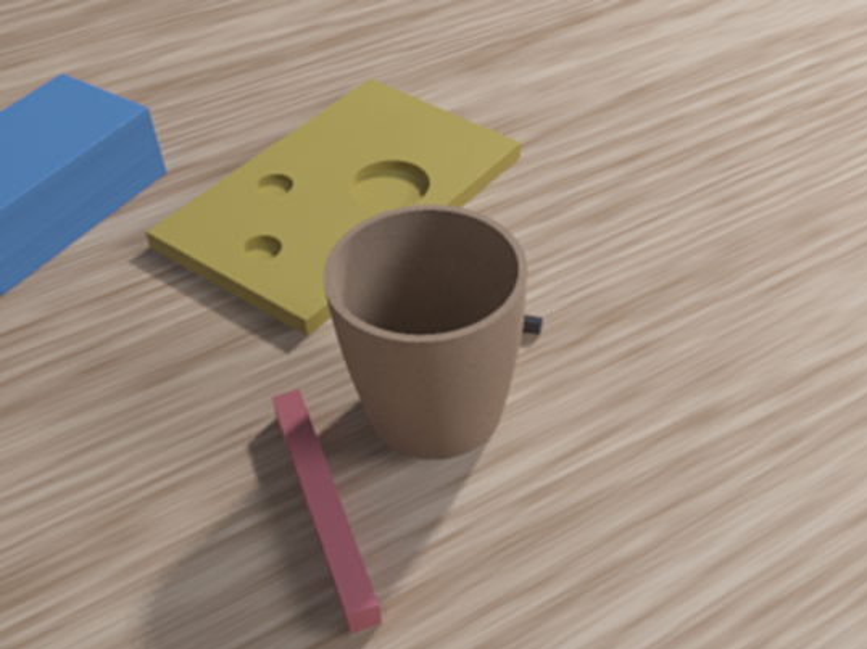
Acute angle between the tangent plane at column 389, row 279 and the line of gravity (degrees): 6
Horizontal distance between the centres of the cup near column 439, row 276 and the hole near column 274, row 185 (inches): 5.8
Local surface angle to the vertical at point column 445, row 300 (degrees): 8
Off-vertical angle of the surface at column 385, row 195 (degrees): 90
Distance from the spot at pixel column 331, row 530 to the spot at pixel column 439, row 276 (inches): 4.0
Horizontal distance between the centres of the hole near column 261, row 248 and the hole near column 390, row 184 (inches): 2.6
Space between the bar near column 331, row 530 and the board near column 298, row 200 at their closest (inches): 1.5
